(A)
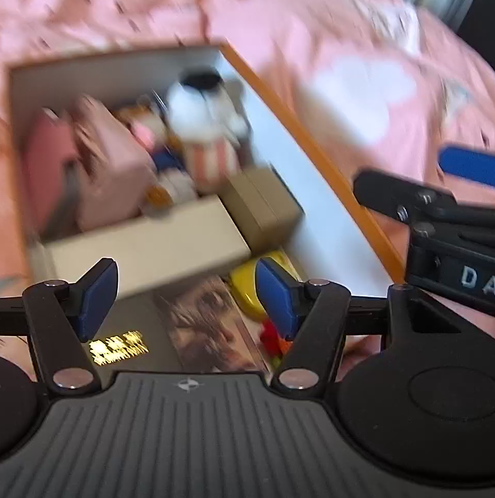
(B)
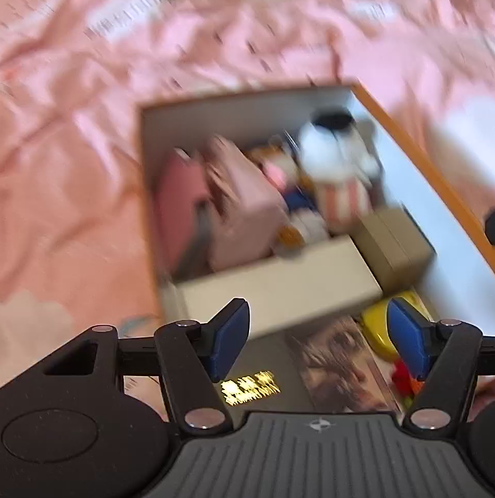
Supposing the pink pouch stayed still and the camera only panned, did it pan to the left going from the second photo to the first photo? No.
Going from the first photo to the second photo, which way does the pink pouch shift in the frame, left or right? Right.
